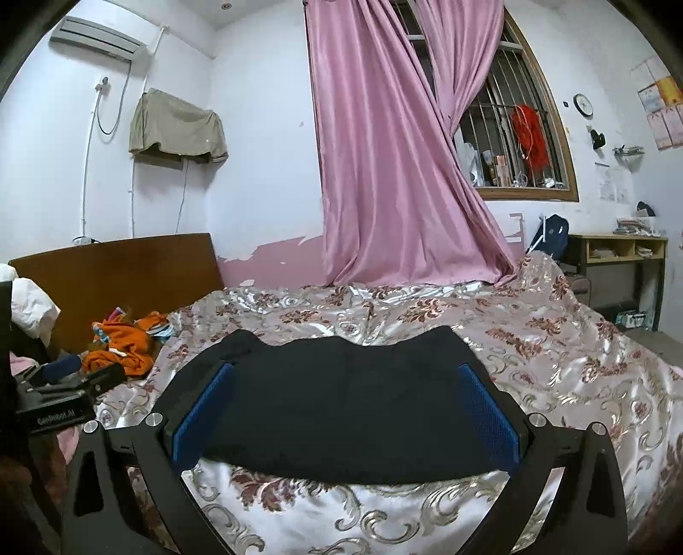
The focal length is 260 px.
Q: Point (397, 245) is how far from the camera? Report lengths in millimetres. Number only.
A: 1443
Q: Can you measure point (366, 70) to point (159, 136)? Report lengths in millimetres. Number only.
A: 1273
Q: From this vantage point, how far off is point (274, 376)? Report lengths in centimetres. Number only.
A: 36.7
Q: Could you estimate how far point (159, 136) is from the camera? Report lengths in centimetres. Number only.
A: 107.4
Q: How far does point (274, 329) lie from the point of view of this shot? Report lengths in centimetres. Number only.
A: 76.5
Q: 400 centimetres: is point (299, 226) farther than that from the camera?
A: no
